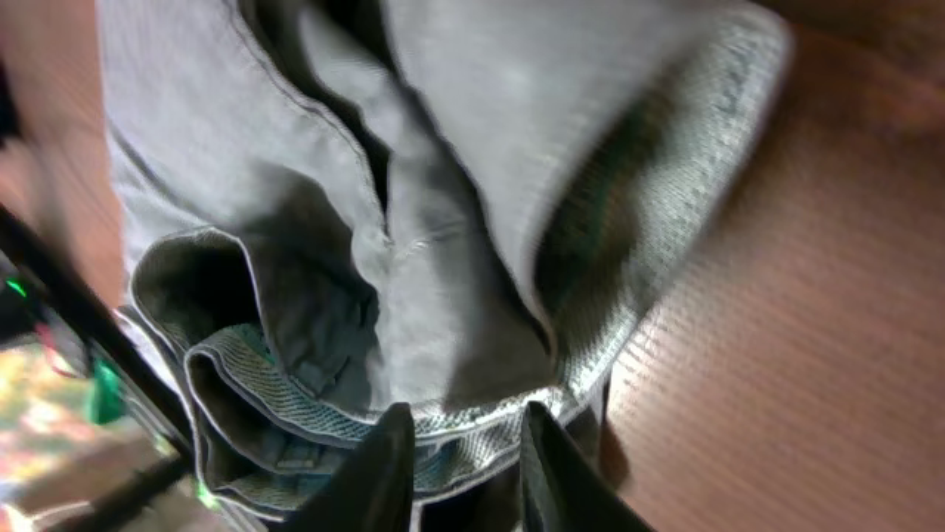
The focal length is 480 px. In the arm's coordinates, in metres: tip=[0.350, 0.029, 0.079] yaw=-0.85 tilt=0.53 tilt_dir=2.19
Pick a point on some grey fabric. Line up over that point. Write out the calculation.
Grey fabric: pixel (448, 294)
Spot straight below the gripper: (521, 375)
Error right in the picture ≈ -0.020 m
Error up in the picture ≈ 0.019 m
Picture right, in the arm's axes = (cos(yaw), sin(yaw)) = (cos(-0.85), sin(-0.85)) = (0.660, -0.751)
Picture up, in the arm's axes = (-sin(yaw), cos(yaw)) = (0.751, 0.660)
Move = error right × picture right + error up × picture up = -0.020 × (0.660, -0.751) + 0.019 × (0.751, 0.660) = (0.001, 0.028) m
New position = tip + move = (0.350, 0.029) + (0.001, 0.028) = (0.351, 0.057) m
Distance to move = √(0.001² + 0.028²) = 0.028 m
Lined up before the move (within 0.02 m)? 0.028 ≥ 0.02, so no
